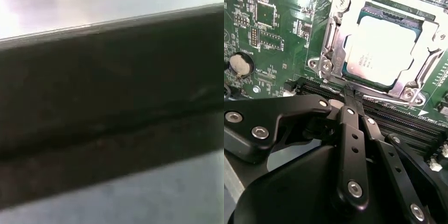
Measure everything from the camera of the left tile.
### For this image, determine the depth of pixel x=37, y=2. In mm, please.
About 216 mm

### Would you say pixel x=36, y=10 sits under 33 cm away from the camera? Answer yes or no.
Yes

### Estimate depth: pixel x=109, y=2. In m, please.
About 0.232 m

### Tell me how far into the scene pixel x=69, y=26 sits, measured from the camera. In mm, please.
About 219 mm

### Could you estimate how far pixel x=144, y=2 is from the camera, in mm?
About 239 mm

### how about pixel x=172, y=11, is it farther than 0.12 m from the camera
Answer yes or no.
Yes

